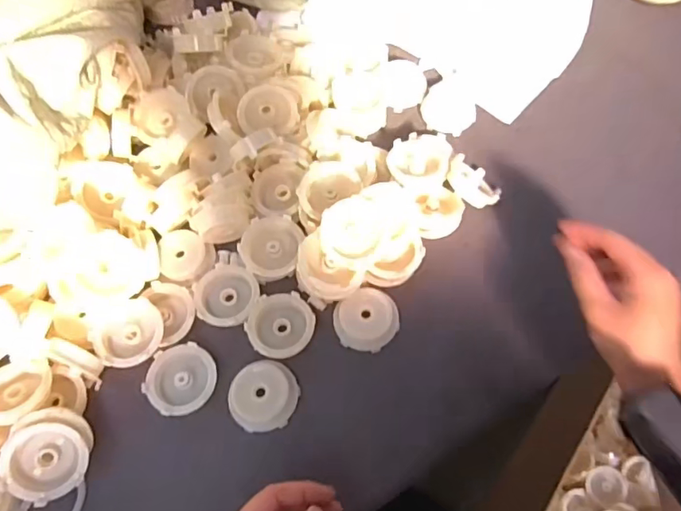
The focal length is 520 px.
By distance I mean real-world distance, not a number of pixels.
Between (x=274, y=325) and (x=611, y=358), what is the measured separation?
25.9 cm

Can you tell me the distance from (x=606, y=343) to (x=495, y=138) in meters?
0.250

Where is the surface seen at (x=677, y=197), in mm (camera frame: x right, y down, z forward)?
(329, -56, 490)

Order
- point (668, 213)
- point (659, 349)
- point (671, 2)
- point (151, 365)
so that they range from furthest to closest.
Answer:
point (671, 2) → point (668, 213) → point (151, 365) → point (659, 349)

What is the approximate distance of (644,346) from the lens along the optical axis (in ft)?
1.067

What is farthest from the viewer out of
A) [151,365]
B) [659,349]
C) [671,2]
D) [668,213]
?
[671,2]

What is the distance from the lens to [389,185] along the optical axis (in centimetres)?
43.9

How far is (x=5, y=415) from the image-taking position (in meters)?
0.396

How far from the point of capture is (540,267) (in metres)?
0.447

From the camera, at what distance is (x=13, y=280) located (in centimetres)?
42.8

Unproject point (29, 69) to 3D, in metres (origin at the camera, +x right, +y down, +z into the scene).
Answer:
(-0.226, -0.135, 0.396)

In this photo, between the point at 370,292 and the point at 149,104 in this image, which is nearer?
the point at 370,292

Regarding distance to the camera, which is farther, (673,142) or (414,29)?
(414,29)

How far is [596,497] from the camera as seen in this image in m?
0.726

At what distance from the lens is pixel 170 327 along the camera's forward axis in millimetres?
449

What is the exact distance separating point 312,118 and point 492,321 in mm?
246

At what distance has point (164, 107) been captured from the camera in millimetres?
499

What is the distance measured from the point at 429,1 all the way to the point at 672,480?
49.3 centimetres

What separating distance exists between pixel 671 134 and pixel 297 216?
38.0 centimetres

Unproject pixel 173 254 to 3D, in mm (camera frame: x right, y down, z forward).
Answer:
(-146, -1, 468)

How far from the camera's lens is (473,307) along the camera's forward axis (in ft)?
1.479

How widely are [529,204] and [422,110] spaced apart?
0.496 feet

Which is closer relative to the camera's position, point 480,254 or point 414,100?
point 480,254
